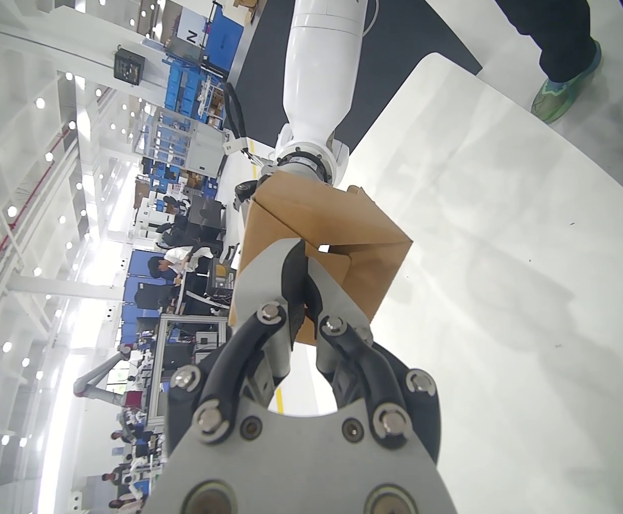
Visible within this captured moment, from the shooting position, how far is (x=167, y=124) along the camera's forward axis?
490.5cm

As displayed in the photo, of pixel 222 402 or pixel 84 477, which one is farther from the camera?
pixel 84 477

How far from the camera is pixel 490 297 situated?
0.299 m

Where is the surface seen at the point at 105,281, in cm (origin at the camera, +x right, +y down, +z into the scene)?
(-528.6, 61.9, 571.5)

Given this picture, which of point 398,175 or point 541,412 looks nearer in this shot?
point 541,412

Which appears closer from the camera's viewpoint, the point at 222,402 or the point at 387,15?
the point at 222,402

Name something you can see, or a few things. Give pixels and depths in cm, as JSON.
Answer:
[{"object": "carton", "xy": [319, 220], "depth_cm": 13.3}]

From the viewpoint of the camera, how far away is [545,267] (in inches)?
10.13

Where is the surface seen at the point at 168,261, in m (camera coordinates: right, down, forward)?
(-1.959, 0.064, 3.165)

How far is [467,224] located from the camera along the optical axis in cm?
33.8

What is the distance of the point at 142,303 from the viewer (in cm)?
282.4

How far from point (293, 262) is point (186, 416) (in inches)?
2.79

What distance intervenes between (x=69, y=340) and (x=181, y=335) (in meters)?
4.374

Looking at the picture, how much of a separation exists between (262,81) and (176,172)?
5402 mm

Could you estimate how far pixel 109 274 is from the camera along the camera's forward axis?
229.48 inches

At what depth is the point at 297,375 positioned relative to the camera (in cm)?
175.9

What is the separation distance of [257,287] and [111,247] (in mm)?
8024

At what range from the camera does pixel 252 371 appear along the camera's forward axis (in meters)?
0.074
